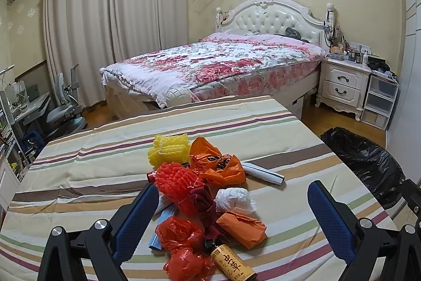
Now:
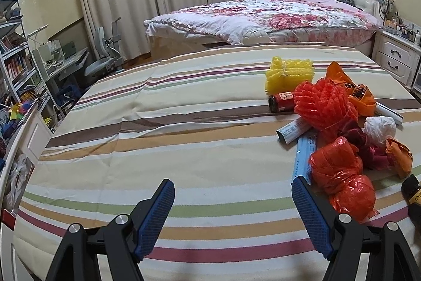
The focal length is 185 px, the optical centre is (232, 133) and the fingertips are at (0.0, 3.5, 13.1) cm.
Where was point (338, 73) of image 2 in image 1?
[204, 147]
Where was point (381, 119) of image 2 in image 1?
[229, 192]
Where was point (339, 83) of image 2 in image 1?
[203, 157]
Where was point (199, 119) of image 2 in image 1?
[103, 192]
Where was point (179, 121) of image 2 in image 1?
[91, 193]
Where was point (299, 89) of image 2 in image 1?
[158, 172]
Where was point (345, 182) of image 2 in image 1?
[171, 251]
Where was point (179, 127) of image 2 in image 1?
[90, 198]
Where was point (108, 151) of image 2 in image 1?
[51, 211]
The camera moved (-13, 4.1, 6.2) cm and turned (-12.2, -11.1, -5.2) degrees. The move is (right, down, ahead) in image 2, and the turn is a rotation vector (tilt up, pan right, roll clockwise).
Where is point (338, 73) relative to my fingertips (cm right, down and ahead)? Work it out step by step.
In image 1: (204, 147)
Lens distortion: too large to triangulate
Depth ≈ 21.1 cm
Right of the camera ≈ 14.2 cm
Down from the camera ≈ -8.1 cm
From the fingertips = (right, down, depth) − fingertips = (14.2, -8.1, 21.1) − (0.0, 3.5, 13.1) = (14.2, -11.6, 8.0) cm
Between the fingers? no
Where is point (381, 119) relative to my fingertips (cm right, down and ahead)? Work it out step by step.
In image 1: (229, 192)
Lens distortion: too large to triangulate
Depth ≈ 15.7 cm
Right of the camera ≈ 16.6 cm
Down from the camera ≈ -1.6 cm
From the fingertips = (right, down, depth) − fingertips = (16.6, -1.6, 15.7) − (0.0, 3.5, 13.1) = (16.6, -5.1, 2.6) cm
Between the fingers? no
